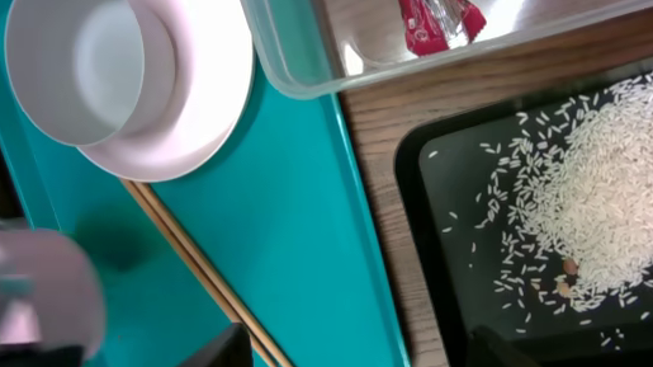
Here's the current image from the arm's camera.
Would you say the rice at x=642, y=187 is less than 0.16 metres from the gripper's fingertips? no
Would you say the foil wrapper at x=431, y=6 is less than 0.4 metres from the gripper's fingertips? yes
Would you say the black tray at x=464, y=262 is less than 0.5 metres from the gripper's fingertips? yes
Would you say the teal tray at x=323, y=249 is less than 0.5 metres from the gripper's fingertips? yes
